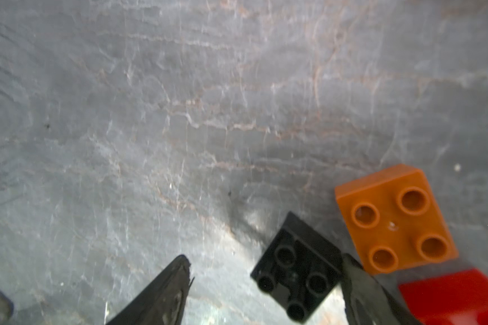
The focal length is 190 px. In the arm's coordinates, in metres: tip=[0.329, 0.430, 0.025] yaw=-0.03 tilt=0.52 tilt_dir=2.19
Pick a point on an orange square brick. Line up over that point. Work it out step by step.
Orange square brick: pixel (394, 218)
Going straight down, the gripper lands at: (265, 263)
Offset right in the picture ≈ 0.052 m
Offset up in the picture ≈ 0.031 m
Picture right, in the arm's axes = (cos(yaw), sin(yaw)) = (cos(-0.03), sin(-0.03)) = (1.000, -0.030)
Picture up, in the arm's axes = (-sin(yaw), cos(yaw)) = (0.030, 1.000)
Move = offset right × picture right + offset up × picture up = 0.052 × (1.000, -0.030) + 0.031 × (0.030, 1.000) = (0.053, 0.029) m
Goal = tip + move = (0.329, 0.430) + (0.053, 0.029) = (0.382, 0.459) m
Distance to move = √(0.053² + 0.029²) = 0.060 m
Lined up already (within 0.02 m)? 0.060 ≥ 0.02, so no
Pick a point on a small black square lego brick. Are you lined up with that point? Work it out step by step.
Small black square lego brick: pixel (297, 268)
Going straight down, the gripper lands at: (265, 263)
Offset right in the picture ≈ 0.016 m
Offset up in the picture ≈ 0.004 m
Picture right, in the arm's axes = (cos(yaw), sin(yaw)) = (cos(-0.03), sin(-0.03)) = (1.000, -0.030)
Picture up, in the arm's axes = (-sin(yaw), cos(yaw)) = (0.030, 1.000)
Move = offset right × picture right + offset up × picture up = 0.016 × (1.000, -0.030) + 0.004 × (0.030, 1.000) = (0.016, 0.004) m
Goal = tip + move = (0.329, 0.430) + (0.016, 0.004) = (0.345, 0.434) m
Distance to move = √(0.016² + 0.004²) = 0.016 m
Lined up (within 0.02 m)? 0.016 < 0.02, so yes
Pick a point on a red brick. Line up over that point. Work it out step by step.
Red brick: pixel (461, 297)
Going straight down, the gripper lands at: (265, 263)
Offset right in the picture ≈ 0.079 m
Offset up in the picture ≈ 0.001 m
Picture right, in the arm's axes = (cos(yaw), sin(yaw)) = (cos(-0.03), sin(-0.03)) = (1.000, -0.030)
Picture up, in the arm's axes = (-sin(yaw), cos(yaw)) = (0.030, 1.000)
Move = offset right × picture right + offset up × picture up = 0.079 × (1.000, -0.030) + 0.001 × (0.030, 1.000) = (0.079, -0.001) m
Goal = tip + move = (0.329, 0.430) + (0.079, -0.001) = (0.408, 0.429) m
Distance to move = √(0.079² + (-0.001)²) = 0.079 m
Lined up already (within 0.02 m)? 0.079 ≥ 0.02, so no
